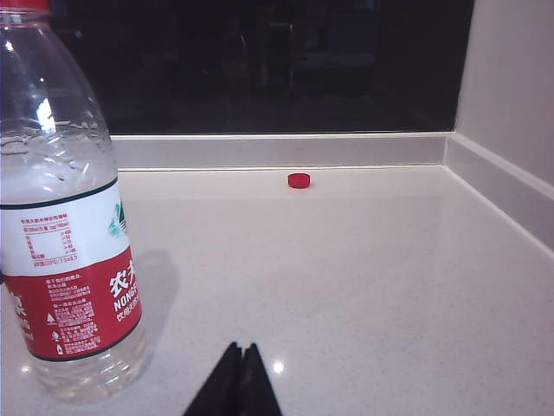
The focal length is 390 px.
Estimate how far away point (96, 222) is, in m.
0.198
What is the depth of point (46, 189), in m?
0.181
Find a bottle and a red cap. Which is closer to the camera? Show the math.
Bottle: pixel (64, 216), depth ≈ 18.8 cm
Red cap: pixel (299, 181), depth ≈ 57.5 cm
Comparison: 18.8 < 57.5
Closer: bottle
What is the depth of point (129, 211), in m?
0.500
